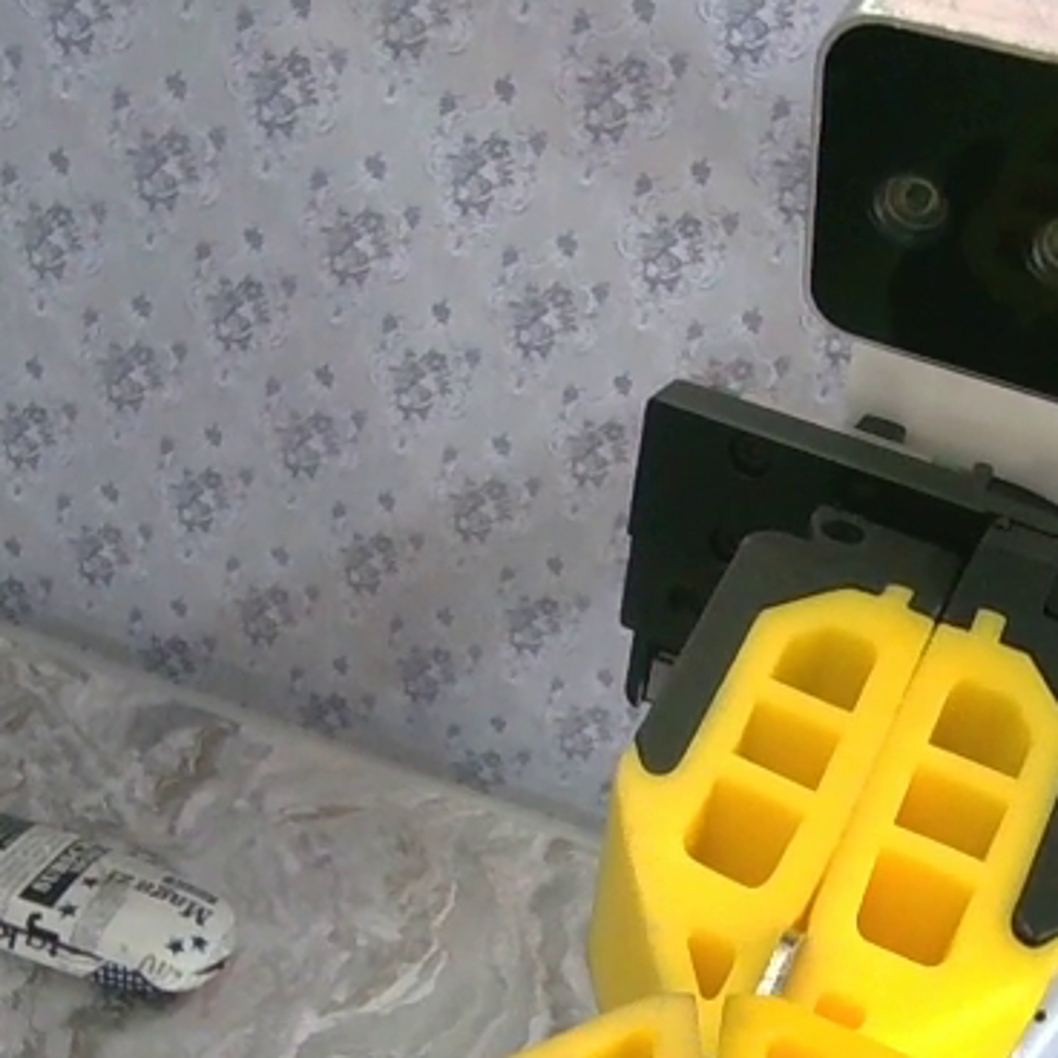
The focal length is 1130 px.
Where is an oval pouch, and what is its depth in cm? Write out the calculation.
Position in the image: (47, 898)
Edges: (33, 961), (73, 832)
Span in the image = √((73 − 33)² + (961 − 832)²) = 135 px
True span ≈ 6.4 cm
Distance = focal length × true span / span in the image = 1130 × 6.4 / 135 = 53.6 cm
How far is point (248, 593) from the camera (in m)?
0.767
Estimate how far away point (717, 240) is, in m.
0.648
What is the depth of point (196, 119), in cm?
63.4
